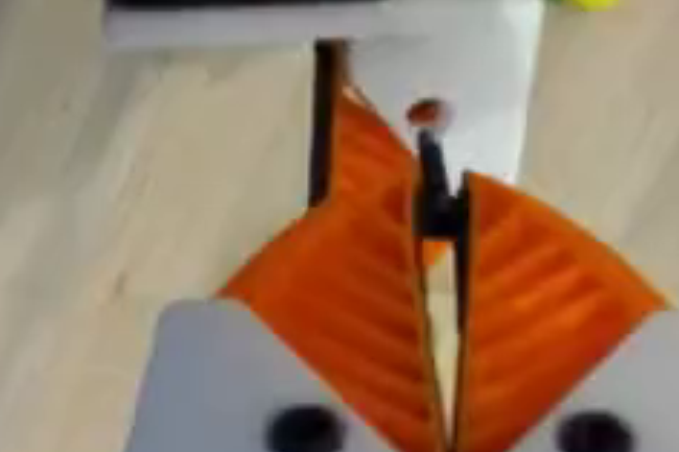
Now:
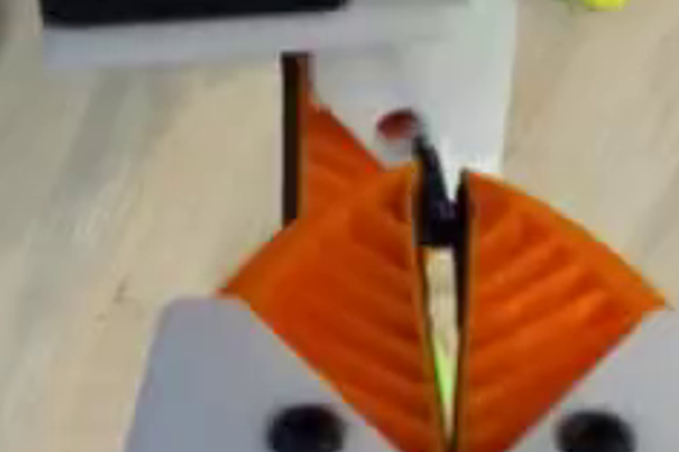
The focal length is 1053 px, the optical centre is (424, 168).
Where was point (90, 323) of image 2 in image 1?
[88, 318]
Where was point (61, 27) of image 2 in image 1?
[126, 11]
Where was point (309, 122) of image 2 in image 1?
[341, 109]
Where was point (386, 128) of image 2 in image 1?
[415, 116]
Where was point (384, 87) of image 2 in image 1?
[416, 76]
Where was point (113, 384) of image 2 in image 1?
[109, 378]
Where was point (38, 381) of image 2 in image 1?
[35, 375]
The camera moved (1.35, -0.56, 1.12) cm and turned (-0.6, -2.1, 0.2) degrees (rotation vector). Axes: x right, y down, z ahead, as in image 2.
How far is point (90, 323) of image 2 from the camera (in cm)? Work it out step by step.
Same point in image 1: (88, 318)
Lens distortion: small
Without the rotation = (88, 318) rotated by (0.6, 2.1, -0.2) degrees = (131, 306)
Parallax in x = 131 - 90 = 41 px
Pixels from centre = 131 - 424 = -293 px
Depth = (focal length * move right - pixels from centre * move ahead) / parallax = (1053 * 1.35 - (-293) * 1.12) / 41 = (1421.55 - (-328.16)) / 41 = 1749.71 / 41 = 42.7 cm
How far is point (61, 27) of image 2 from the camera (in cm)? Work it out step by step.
Same point in image 1: (126, 11)
Lens distortion: small
Without the rotation = (126, 11) rotated by (0.6, 2.1, -0.2) degrees = (166, 2)
Parallax in x = 166 - 61 = 105 px
Pixels from centre = 166 - 424 = -258 px
Depth = (focal length * move right - pixels from centre * move ahead) / parallax = (1053 * 1.35 - (-258) * 1.12) / 105 = (1421.55 - (-288.96)) / 105 = 1710.51 / 105 = 16.3 cm
